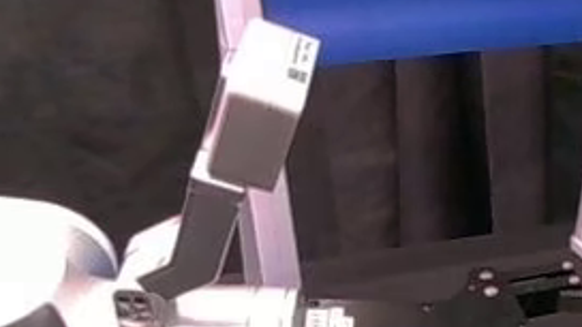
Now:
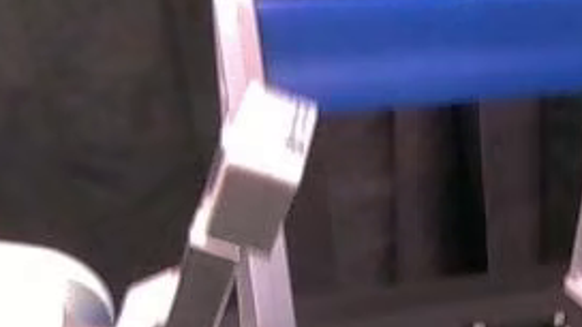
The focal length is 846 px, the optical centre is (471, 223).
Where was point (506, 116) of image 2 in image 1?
[508, 76]
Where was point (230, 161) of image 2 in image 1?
[230, 90]
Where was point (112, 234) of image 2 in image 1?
[115, 207]
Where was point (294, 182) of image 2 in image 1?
[295, 114]
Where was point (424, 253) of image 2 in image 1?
[428, 219]
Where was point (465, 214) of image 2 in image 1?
[469, 179]
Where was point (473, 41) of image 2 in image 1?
out of view
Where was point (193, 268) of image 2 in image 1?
[196, 204]
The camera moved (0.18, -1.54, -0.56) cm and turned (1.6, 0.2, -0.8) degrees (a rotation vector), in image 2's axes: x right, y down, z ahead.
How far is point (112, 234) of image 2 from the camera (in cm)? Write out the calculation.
Match in image 1: (115, 207)
Lens distortion: small
Without the rotation = (115, 207) rotated by (-1.6, -0.2, 0.8) degrees = (112, 226)
Parallax in y = 226 - 234 = -8 px, too small to triangulate
Depth by eye ≈ 124.6 cm
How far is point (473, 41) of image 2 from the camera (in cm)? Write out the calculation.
Match in image 1: out of view, so can't triangulate
Depth by eye ≈ 54.8 cm
